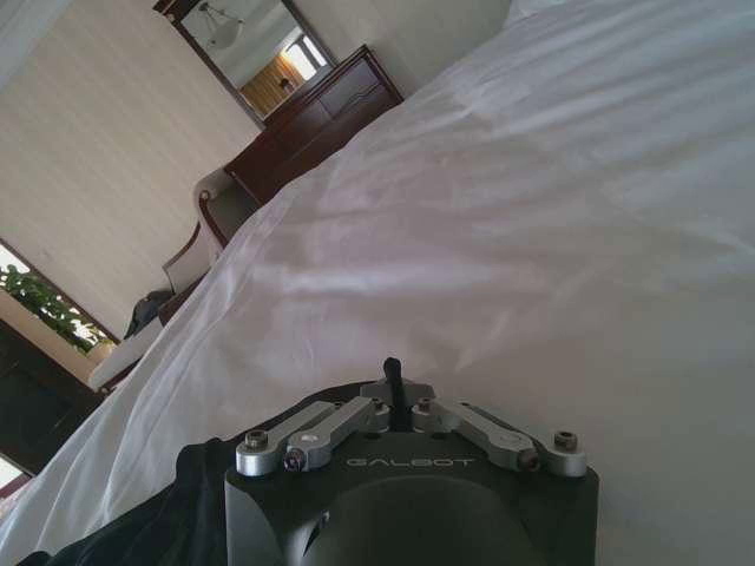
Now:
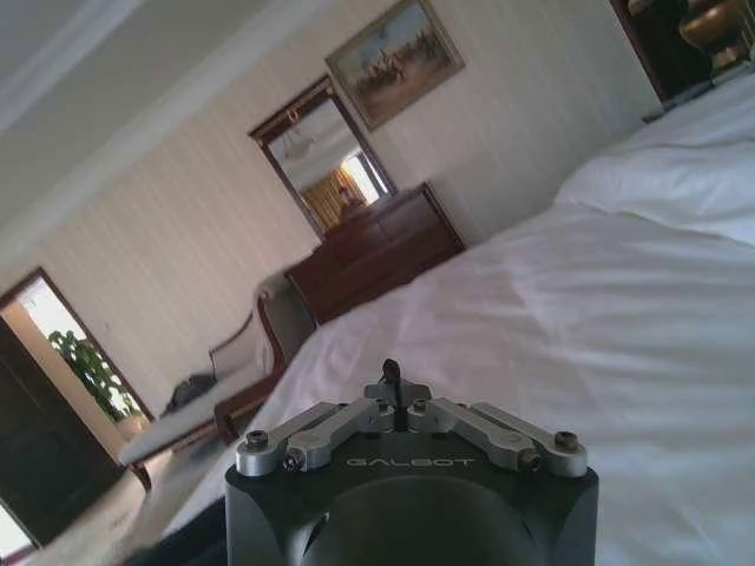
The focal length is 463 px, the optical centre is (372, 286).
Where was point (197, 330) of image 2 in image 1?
[145, 246]
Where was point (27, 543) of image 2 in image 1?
[20, 474]
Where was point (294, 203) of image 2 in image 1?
[224, 89]
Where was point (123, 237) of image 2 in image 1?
[38, 152]
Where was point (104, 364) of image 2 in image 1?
[58, 297]
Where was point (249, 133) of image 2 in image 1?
[155, 7]
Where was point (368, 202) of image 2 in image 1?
[307, 80]
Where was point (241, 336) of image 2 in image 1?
[192, 246]
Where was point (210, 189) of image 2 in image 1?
[125, 83]
